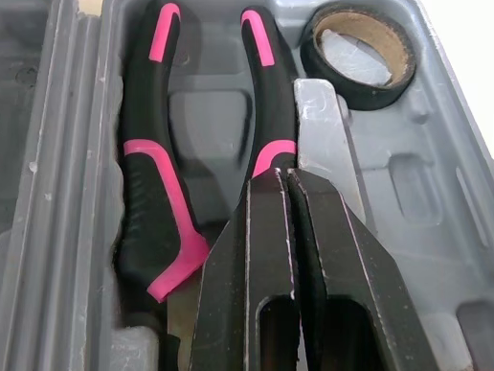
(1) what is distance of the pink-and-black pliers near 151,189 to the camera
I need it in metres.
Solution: 0.096 m.
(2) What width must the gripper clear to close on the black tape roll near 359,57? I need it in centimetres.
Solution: 3.9 cm.
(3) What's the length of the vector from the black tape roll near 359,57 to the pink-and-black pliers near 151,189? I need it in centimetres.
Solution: 8.5 cm.
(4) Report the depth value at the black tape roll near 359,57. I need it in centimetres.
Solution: 13.2 cm.
